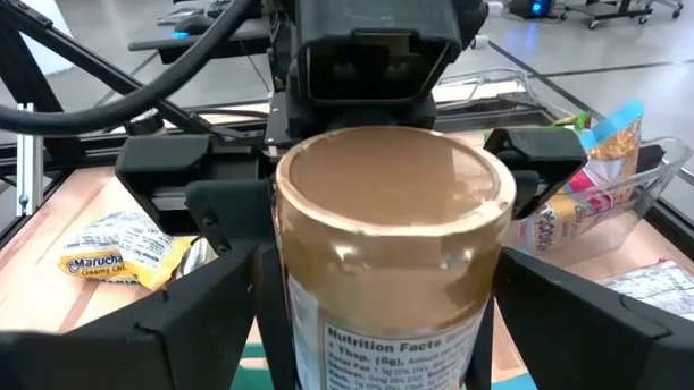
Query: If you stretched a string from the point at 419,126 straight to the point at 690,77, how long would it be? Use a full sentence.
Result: The point at 419,126 and the point at 690,77 sit about 392.5 cm from each other.
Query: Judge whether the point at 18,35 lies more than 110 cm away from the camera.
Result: no
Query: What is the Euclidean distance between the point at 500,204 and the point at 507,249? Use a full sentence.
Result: The Euclidean distance from the point at 500,204 to the point at 507,249 measures 2.1 cm.
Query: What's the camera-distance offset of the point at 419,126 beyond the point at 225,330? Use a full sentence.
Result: The depth gap between the point at 225,330 and the farther point at 419,126 is 6.9 cm.
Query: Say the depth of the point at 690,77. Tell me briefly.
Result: The scene depth at the point at 690,77 is 290.0 cm.
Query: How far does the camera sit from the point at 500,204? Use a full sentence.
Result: Looking through the camera, the point at 500,204 is about 8.2 cm away.
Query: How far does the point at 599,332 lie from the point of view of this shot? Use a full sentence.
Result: From the lens, the point at 599,332 is about 6.7 cm away.
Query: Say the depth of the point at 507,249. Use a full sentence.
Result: The point at 507,249 appears at a camera distance of 9.7 cm.
